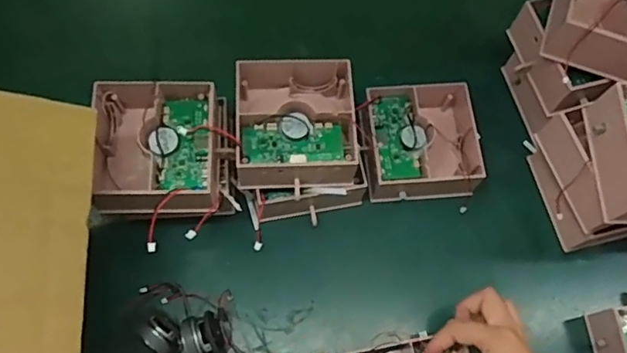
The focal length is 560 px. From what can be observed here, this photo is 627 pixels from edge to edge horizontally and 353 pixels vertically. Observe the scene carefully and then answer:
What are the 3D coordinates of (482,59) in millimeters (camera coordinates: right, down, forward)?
(187, -130, 625)

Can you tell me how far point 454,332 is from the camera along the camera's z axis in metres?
0.441

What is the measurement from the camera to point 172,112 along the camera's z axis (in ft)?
1.561

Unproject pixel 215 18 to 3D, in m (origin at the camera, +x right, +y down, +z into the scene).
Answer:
(-0.123, -0.198, 0.706)

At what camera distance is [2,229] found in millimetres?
355

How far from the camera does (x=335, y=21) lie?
701 mm

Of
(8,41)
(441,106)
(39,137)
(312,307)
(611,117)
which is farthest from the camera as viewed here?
(8,41)

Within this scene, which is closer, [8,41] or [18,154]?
[18,154]

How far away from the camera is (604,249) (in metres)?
0.562

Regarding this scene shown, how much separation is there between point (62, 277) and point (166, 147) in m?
0.137

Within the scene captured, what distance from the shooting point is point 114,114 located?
489mm

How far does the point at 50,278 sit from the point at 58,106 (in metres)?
0.120

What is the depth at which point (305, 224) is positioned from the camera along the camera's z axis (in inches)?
20.68

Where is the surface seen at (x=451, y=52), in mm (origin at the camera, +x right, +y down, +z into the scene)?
(161, -144, 654)

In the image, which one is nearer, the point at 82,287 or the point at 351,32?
the point at 82,287

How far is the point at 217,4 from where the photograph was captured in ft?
2.314

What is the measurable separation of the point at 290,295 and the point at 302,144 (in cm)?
14.0

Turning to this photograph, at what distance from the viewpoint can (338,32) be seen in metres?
0.699

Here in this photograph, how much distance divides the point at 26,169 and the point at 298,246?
0.240 metres

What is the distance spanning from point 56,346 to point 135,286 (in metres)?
0.139

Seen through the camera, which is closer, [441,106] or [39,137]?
[39,137]

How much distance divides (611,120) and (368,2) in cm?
34.5

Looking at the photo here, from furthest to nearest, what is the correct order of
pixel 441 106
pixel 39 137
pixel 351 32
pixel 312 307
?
pixel 351 32 > pixel 441 106 > pixel 312 307 > pixel 39 137
